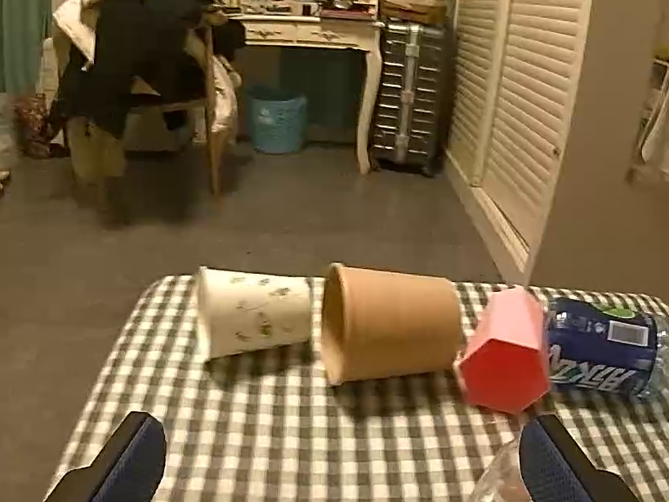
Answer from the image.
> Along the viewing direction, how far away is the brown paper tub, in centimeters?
34.3 cm.
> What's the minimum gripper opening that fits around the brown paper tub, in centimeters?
7.4 cm.
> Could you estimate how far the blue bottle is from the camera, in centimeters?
35.2 cm.
